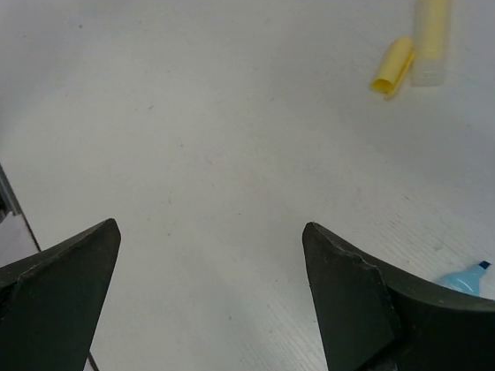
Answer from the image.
Q: lateral offset of the yellow marker near (430, 32) from the end effector's fingertips. I need it in centimeters. Answer in JSON. Count right as positive.
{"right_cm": 16.3}
would 10 cm of forward travel leave the gripper short of the yellow marker near (430, 32)
Answer in JSON.
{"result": true}
